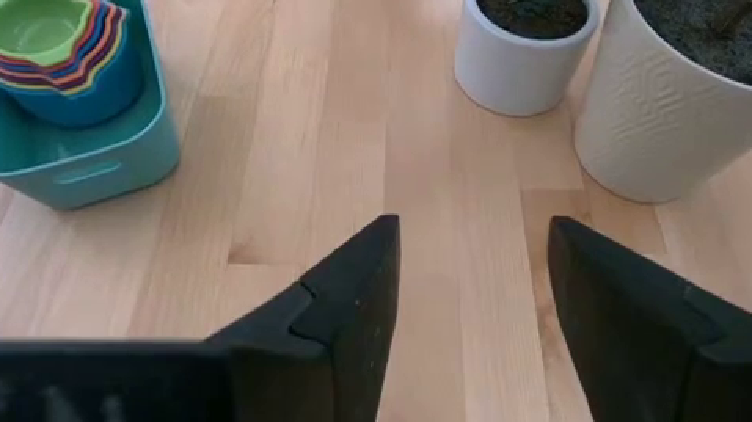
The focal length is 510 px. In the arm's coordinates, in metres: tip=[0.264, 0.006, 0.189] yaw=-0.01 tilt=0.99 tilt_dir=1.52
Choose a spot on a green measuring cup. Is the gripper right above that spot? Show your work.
Green measuring cup: at (33, 18)
Where the gripper would land: (423, 406)
Offset right in the image ≈ -0.247 m
Offset up in the image ≈ 0.198 m
Image right, in the arm's axes = (cos(yaw), sin(yaw)) = (cos(-0.01), sin(-0.01)) = (1.000, -0.010)
Image up, in the arm's axes = (-sin(yaw), cos(yaw)) = (0.010, 1.000)
Move = offset right × image right + offset up × image up = -0.247 × (1.000, -0.010) + 0.198 × (0.010, 1.000) = (-0.245, 0.200) m
Target = tip + move = (0.264, 0.006) + (-0.245, 0.200) = (0.019, 0.206) m
Length of the move = √((-0.245)² + 0.200²) = 0.316 m
Lined up (within 0.02 m)? 0.316 ≥ 0.02, so no
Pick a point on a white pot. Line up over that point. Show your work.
White pot: at (515, 69)
Where the gripper would land: (423, 406)
Offset right in the image ≈ 0.059 m
Offset up in the image ≈ 0.205 m
Image right, in the arm's axes = (cos(yaw), sin(yaw)) = (cos(-0.01), sin(-0.01)) = (1.000, -0.010)
Image up, in the arm's axes = (-sin(yaw), cos(yaw)) = (0.010, 1.000)
Move = offset right × image right + offset up × image up = 0.059 × (1.000, -0.010) + 0.205 × (0.010, 1.000) = (0.061, 0.204) m
Target = tip + move = (0.264, 0.006) + (0.061, 0.204) = (0.325, 0.210) m
Length of the move = √(0.061² + 0.204²) = 0.213 m
Lined up to begin with (within 0.02 m)? 0.213 ≥ 0.02, so no
